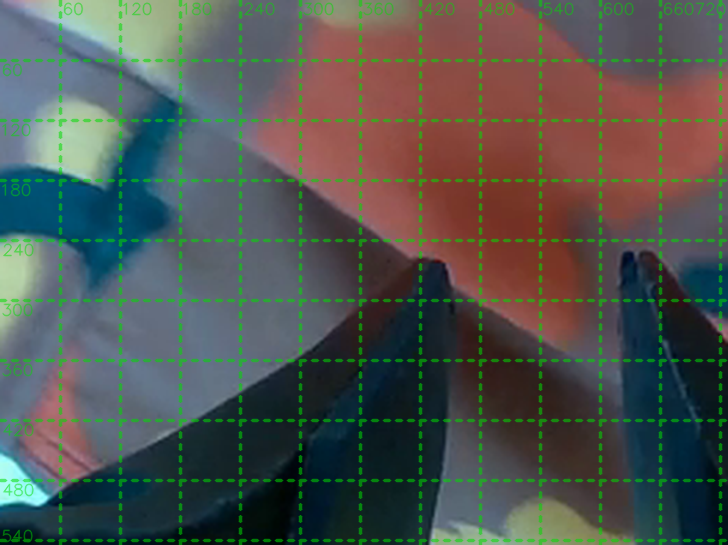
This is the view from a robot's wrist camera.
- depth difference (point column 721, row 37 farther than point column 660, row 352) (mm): 65
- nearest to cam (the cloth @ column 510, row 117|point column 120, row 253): cloth @ column 510, row 117
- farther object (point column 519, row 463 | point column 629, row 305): point column 519, row 463
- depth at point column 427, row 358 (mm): 123
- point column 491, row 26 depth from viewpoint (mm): 174
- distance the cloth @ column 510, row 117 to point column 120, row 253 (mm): 95
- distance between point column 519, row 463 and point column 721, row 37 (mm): 83
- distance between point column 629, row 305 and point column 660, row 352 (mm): 23
